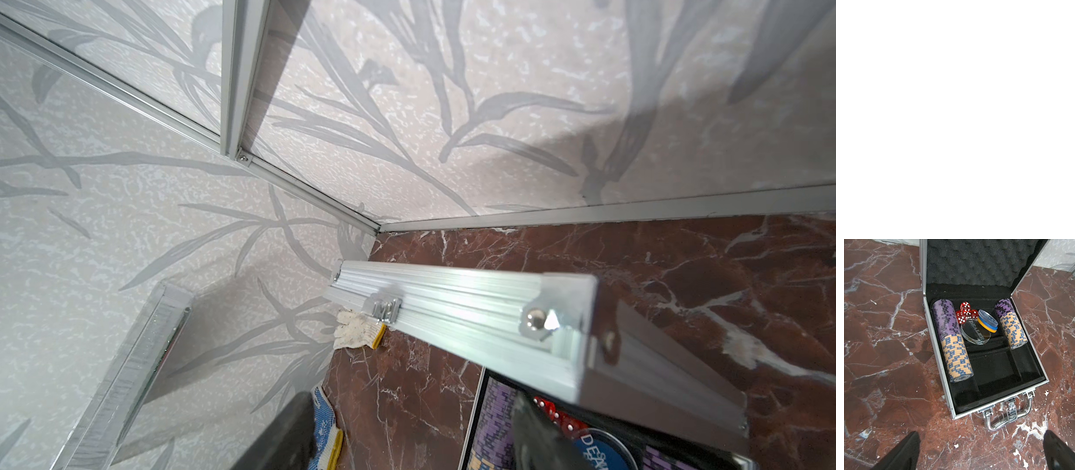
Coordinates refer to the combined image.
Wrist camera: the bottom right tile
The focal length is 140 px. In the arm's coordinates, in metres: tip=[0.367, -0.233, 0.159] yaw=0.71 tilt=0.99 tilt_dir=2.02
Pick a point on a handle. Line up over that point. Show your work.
Handle: at (1011, 420)
Going straight down, the gripper lands at: (946, 436)
Error right in the image ~ 0.110 m
Error up in the image ~ 0.024 m
Image right, in the arm's axes = (cos(yaw), sin(yaw)) = (cos(0.71), sin(0.71)) = (0.758, 0.652)
Image up, in the arm's axes = (-sin(yaw), cos(yaw)) = (-0.652, 0.758)
Move = error right * image right + error up * image up = 0.110 * (0.758, 0.652) + 0.024 * (-0.652, 0.758) = (0.068, 0.090) m
Target = tip + move = (0.367, -0.233) + (0.068, 0.090) = (0.435, -0.143) m
Distance to move = sqrt(0.068**2 + 0.090**2) = 0.113 m
Lined up before moving (within 0.02 m)? 0.113 >= 0.02, so no
